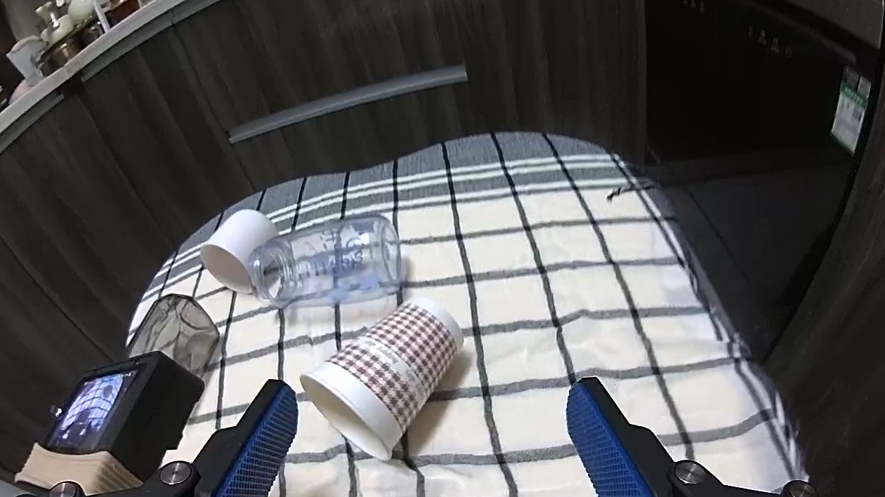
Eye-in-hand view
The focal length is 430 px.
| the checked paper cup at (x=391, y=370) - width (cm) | 6 |
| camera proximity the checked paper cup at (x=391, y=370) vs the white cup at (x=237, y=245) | checked paper cup |
